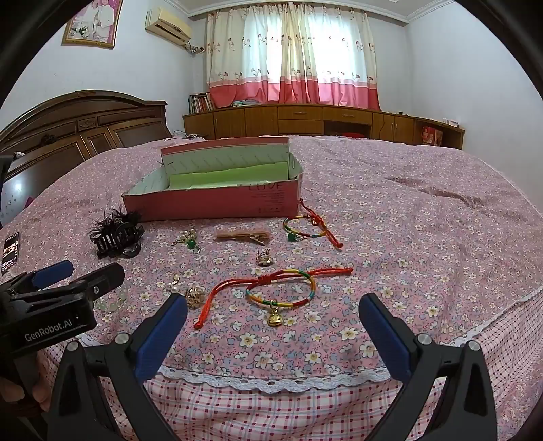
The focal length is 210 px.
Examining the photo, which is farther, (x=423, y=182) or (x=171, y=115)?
(x=171, y=115)

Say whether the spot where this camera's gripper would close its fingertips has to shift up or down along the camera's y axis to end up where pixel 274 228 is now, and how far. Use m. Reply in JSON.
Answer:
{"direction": "up", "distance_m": 0.044}

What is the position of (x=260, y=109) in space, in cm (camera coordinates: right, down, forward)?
(-13.3, -144.1, 208.1)

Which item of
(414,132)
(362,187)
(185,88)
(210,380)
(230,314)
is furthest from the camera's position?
(185,88)

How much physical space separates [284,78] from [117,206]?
264.9 centimetres

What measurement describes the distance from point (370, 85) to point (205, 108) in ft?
7.363

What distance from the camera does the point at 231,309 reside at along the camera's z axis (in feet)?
0.497

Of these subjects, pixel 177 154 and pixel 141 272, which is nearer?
pixel 141 272

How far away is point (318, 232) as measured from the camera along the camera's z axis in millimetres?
242

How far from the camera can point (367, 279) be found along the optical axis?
0.167m

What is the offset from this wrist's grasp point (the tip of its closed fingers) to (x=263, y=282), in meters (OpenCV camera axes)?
(-0.008, 0.003, 0.041)

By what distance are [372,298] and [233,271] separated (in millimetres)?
129

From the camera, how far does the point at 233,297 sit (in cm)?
16.2

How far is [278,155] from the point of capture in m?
0.383

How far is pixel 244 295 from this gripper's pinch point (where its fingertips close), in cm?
4.3

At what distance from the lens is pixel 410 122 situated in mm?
1746

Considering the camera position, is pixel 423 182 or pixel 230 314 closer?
pixel 230 314

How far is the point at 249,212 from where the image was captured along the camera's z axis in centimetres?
27.7

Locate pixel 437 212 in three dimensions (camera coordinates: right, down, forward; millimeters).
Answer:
(268, -37, 257)

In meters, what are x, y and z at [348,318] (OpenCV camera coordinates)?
(0.056, 0.061, 0.136)

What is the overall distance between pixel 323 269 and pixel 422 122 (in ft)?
8.320

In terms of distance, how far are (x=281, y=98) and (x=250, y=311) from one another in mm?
2792

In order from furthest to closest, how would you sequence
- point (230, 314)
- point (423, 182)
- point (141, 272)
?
point (423, 182) > point (141, 272) > point (230, 314)

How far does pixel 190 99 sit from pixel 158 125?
1014 millimetres

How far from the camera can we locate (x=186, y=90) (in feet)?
6.721

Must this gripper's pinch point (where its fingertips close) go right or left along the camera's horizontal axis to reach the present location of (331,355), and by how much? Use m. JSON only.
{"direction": "right", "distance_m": 0.037}

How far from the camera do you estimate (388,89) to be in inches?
81.38
